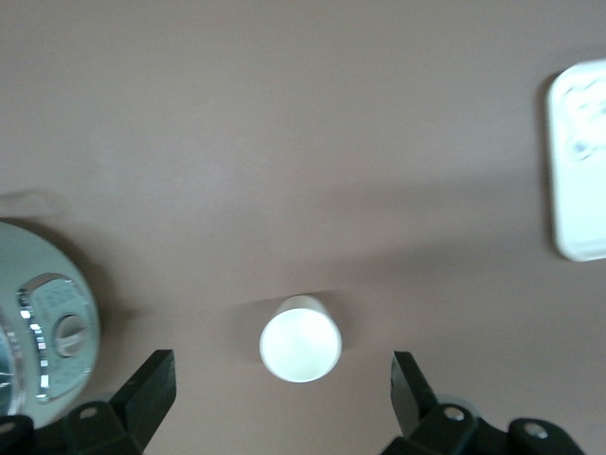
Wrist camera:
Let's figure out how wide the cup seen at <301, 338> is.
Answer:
79 mm
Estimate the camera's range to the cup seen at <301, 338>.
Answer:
360 mm
